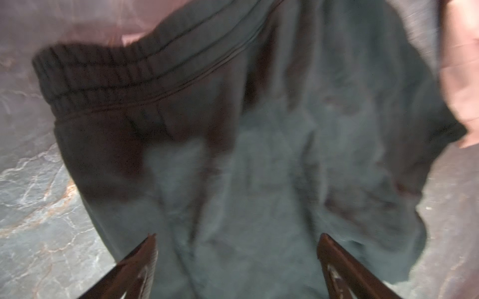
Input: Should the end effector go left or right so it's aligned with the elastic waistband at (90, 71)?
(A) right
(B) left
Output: (B)
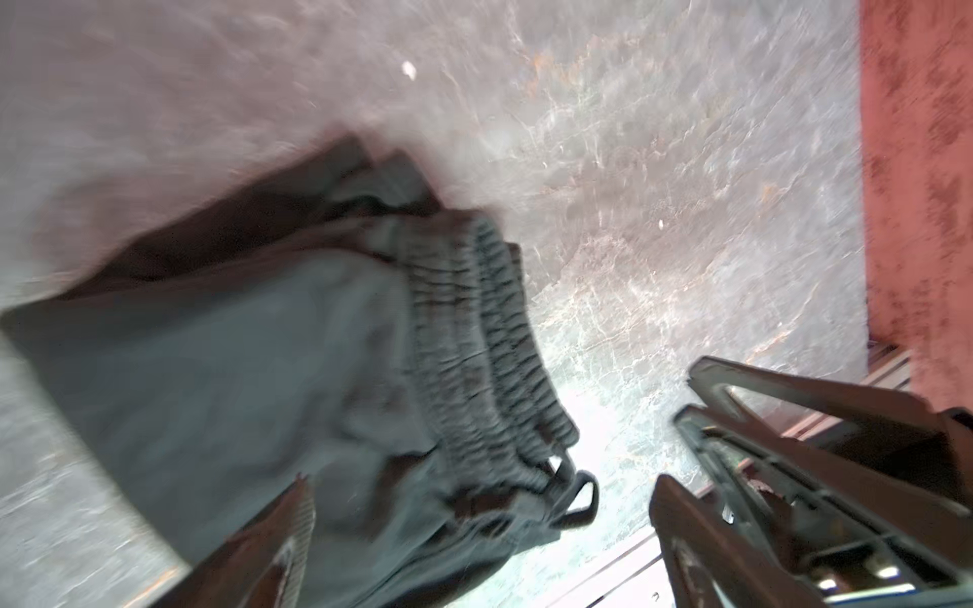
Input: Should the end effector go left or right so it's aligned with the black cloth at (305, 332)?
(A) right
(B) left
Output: (B)
